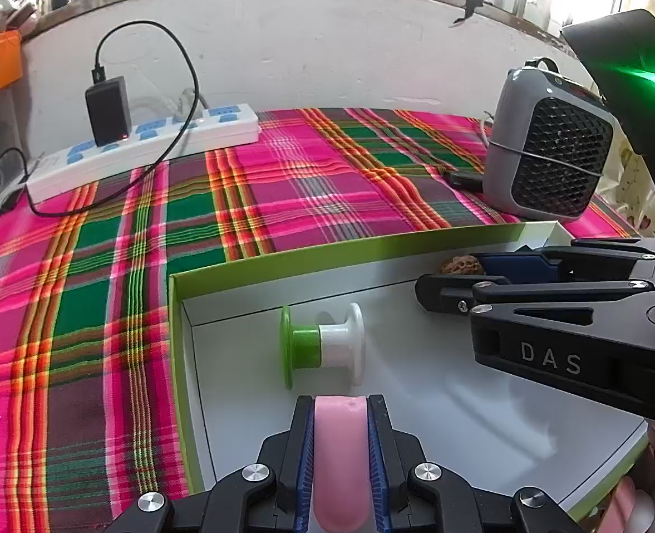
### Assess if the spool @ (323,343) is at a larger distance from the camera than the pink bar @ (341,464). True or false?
True.

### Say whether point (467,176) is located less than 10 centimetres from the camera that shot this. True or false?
False.

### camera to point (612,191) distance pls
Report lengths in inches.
I'd estimate 22.8 inches.

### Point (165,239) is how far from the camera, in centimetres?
Roughly 20.6 centimetres from the viewpoint.

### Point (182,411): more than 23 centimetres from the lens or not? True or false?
False.

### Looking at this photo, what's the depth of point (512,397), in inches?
Its depth is about 5.4 inches.

